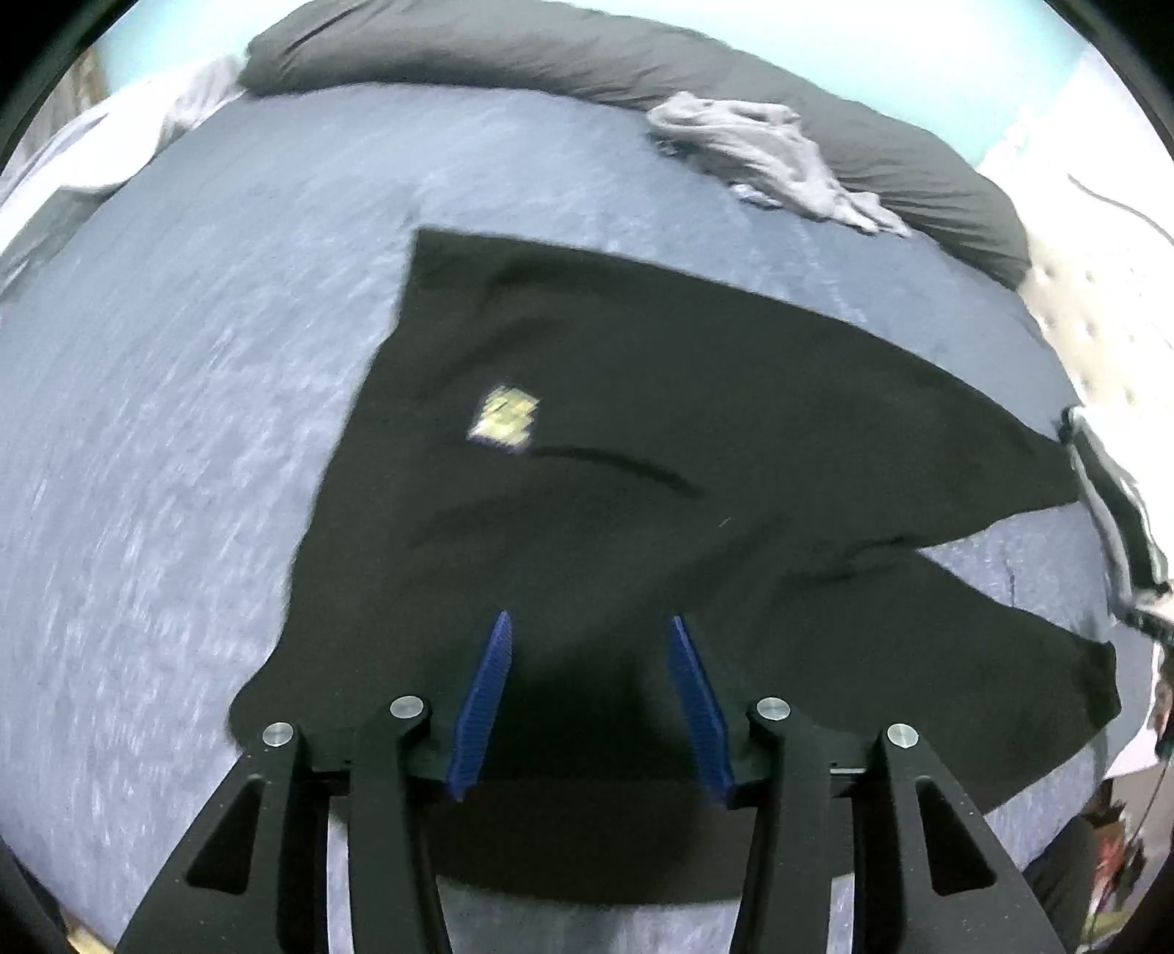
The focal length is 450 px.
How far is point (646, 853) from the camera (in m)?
0.15
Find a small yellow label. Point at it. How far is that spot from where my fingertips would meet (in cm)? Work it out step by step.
Where the fingertips would meet: pixel (587, 616), depth ≈ 13.1 cm
Small yellow label: pixel (505, 416), depth ≈ 21.7 cm
Forward = object depth - fingertip depth = 21.7 - 13.1 = 8.6 cm
Right of the fingertips ≈ -4.0 cm
Down from the fingertips ≈ -7.5 cm
Total distance = sqrt(forward^2 + right^2 + down^2) = sqrt(8.6^2 + (-4.0)^2 + (-7.5)^2) = 12.1 cm
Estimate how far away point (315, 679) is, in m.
0.15
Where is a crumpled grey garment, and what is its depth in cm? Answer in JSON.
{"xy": [771, 153], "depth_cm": 45.3}
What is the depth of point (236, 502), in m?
0.18
